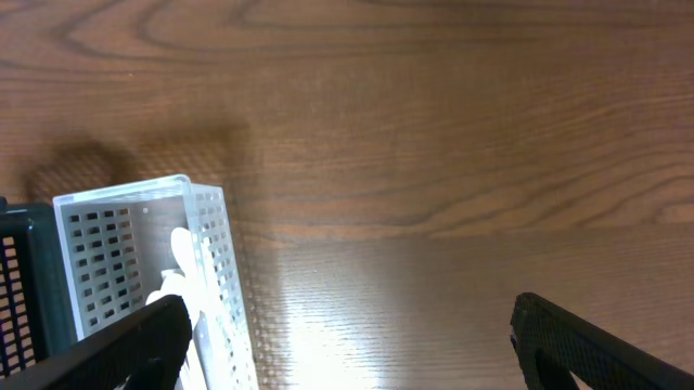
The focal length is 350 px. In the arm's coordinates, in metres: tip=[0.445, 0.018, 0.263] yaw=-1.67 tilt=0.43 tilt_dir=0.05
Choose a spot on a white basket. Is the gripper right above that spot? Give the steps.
White basket: at (119, 220)
Spot straight below the gripper: (363, 227)
Gap right in the picture ≈ -0.249 m
Gap up in the picture ≈ 0.007 m
Picture right, in the arm's axes = (cos(yaw), sin(yaw)) = (cos(-1.67), sin(-1.67)) = (-0.099, -0.995)
Picture up, in the arm's axes = (-sin(yaw), cos(yaw)) = (0.995, -0.099)
Move = gap right × picture right + gap up × picture up = -0.249 × (-0.099, -0.995) + 0.007 × (0.995, -0.099) = (0.032, 0.247) m
Target = tip + move = (0.445, 0.018) + (0.032, 0.247) = (0.477, 0.265) m
Distance to move = √(0.032² + 0.247²) = 0.249 m
Lined up (within 0.02 m)? 0.249 ≥ 0.02, so no
